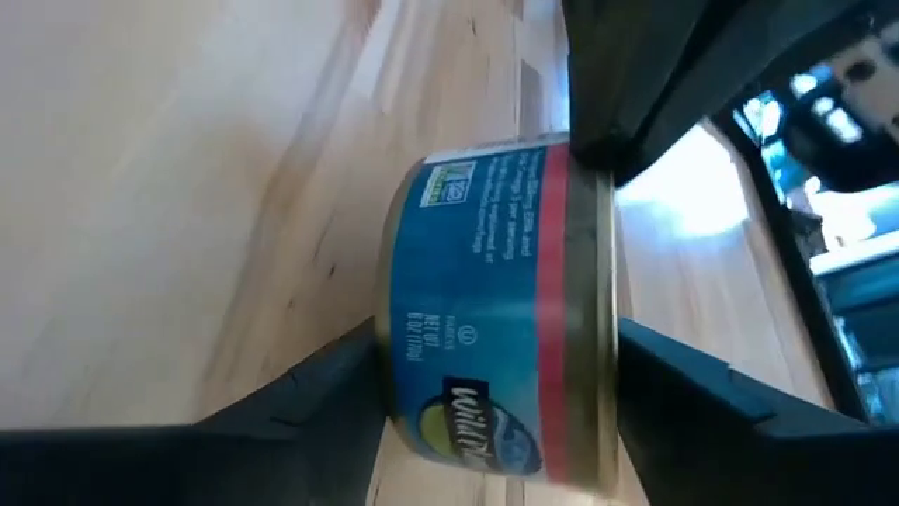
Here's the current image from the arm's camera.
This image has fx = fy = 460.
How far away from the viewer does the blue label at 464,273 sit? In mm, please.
From the lens, the blue label at 464,273 is about 82 mm away.
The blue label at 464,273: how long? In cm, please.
The object referred to as the blue label at 464,273 is roughly 6.2 cm long.
